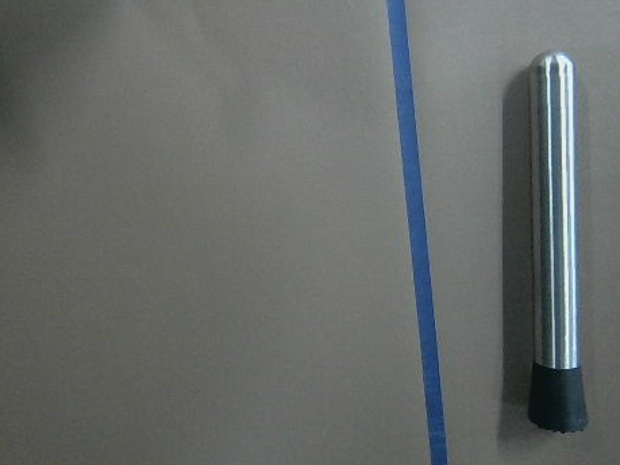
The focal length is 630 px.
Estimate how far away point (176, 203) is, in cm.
36.4
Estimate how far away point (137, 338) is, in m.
0.371
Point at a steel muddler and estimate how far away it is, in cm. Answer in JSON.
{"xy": [553, 243], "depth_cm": 34.6}
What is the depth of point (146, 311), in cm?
37.0
